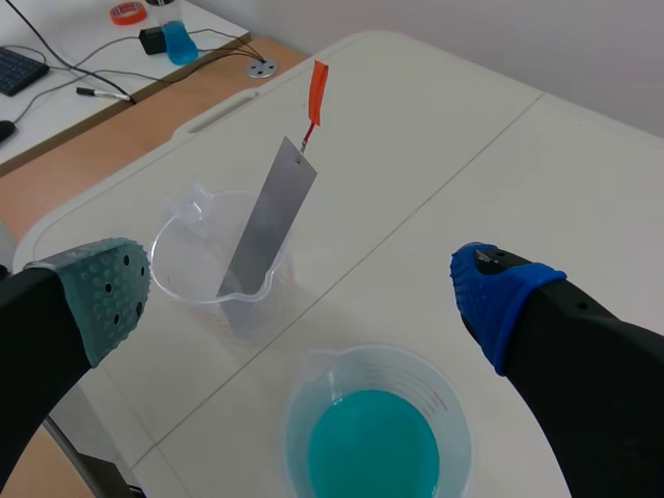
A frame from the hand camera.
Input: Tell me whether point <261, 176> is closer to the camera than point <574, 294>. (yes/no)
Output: No.
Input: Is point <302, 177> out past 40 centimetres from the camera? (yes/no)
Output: No.
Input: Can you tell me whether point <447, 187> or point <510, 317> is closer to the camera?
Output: Point <510, 317>.
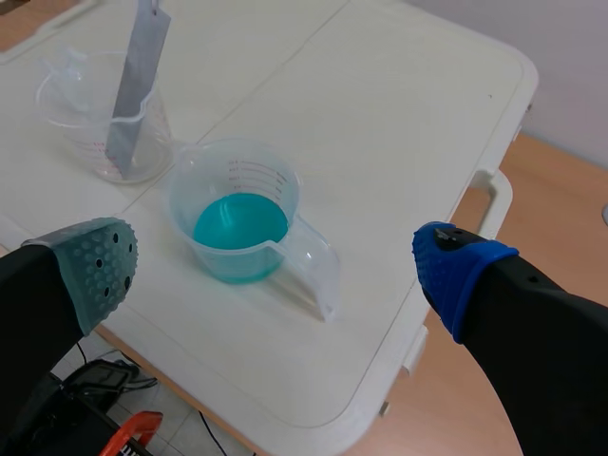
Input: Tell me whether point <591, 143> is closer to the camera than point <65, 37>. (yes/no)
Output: No.
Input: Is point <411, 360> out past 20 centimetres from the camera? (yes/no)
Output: Yes.
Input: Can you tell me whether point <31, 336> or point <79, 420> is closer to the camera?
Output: Point <31, 336>.
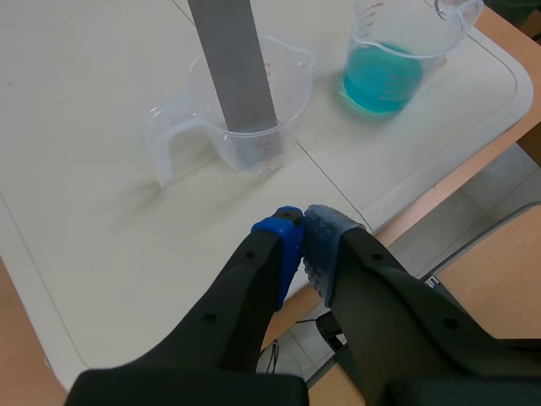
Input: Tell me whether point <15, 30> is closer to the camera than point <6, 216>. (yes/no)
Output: No.
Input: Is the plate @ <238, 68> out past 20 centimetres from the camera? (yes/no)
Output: Yes.
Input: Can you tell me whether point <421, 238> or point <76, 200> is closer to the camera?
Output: Point <76, 200>.
